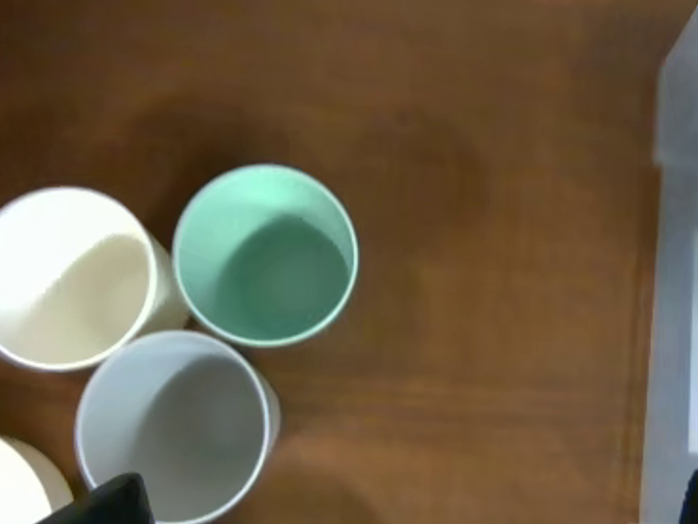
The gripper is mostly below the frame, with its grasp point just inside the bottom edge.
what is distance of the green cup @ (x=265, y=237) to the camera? approx. 33.1 centimetres
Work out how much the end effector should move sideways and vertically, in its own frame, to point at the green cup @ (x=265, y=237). 8.6 centimetres to the left / 4.9 centimetres down
